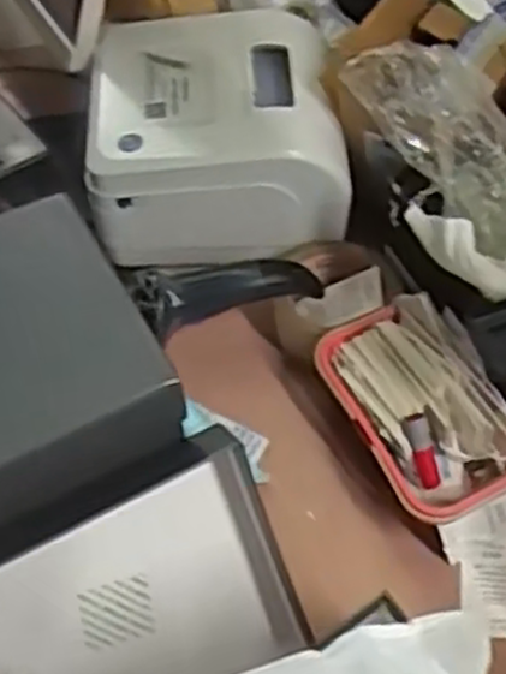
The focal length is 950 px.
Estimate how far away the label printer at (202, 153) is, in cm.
75.6
